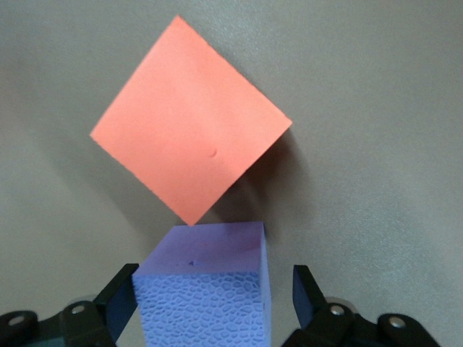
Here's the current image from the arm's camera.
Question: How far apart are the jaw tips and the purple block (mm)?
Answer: 39 millimeters

